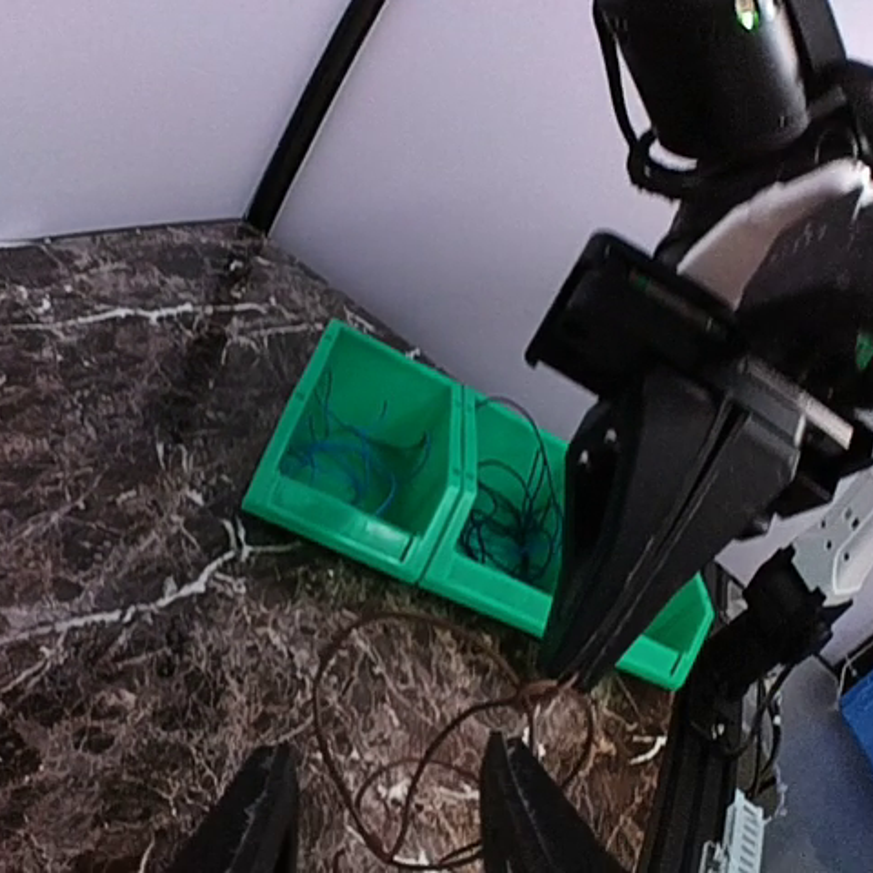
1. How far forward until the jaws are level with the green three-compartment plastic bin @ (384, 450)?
0.406 metres.
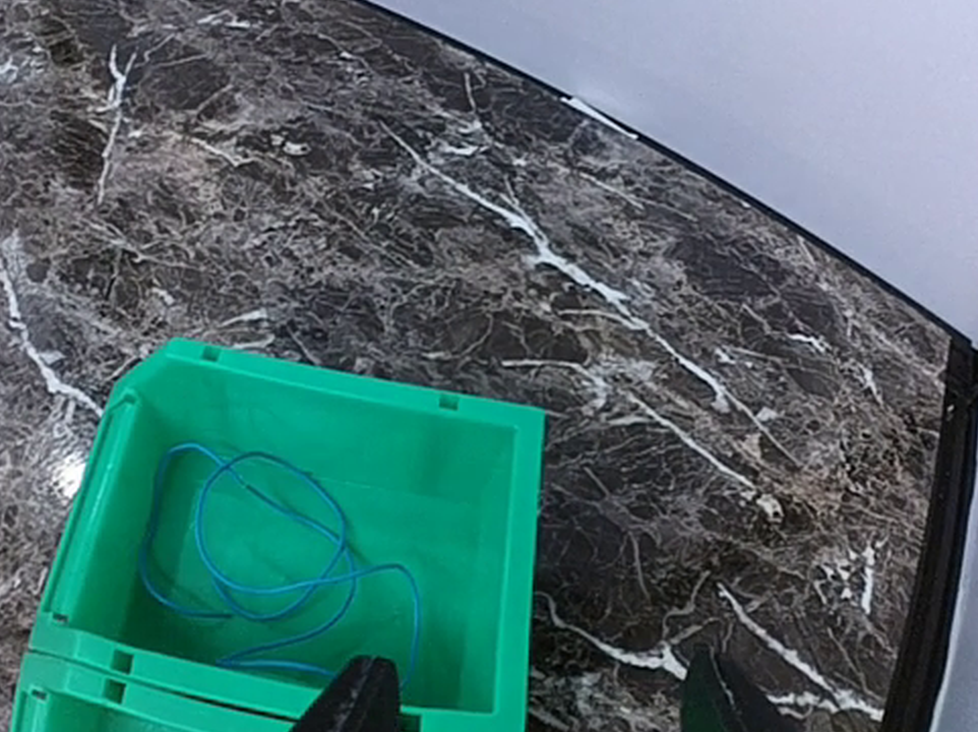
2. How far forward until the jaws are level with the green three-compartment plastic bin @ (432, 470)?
0.164 metres.
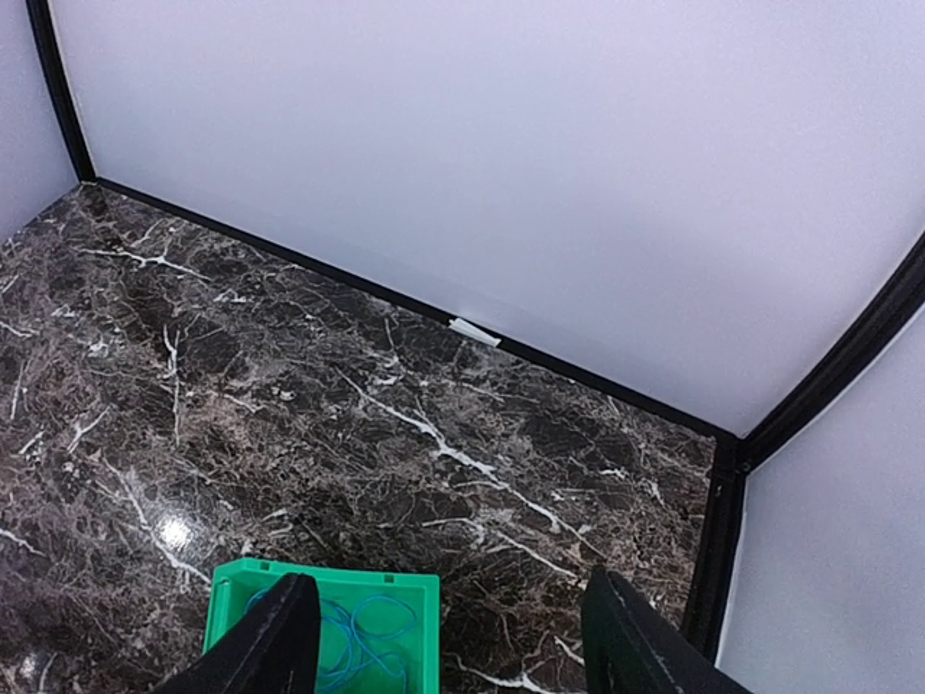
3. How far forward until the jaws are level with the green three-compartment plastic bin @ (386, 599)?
0.166 metres.
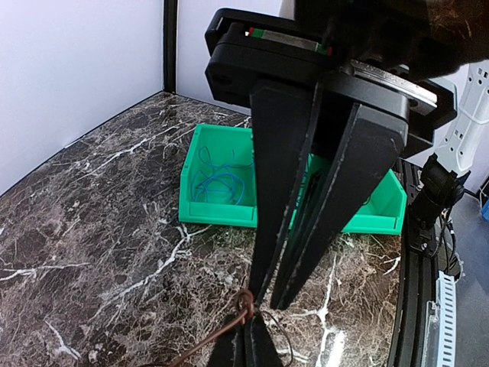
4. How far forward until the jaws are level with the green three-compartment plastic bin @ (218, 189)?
0.347 metres.
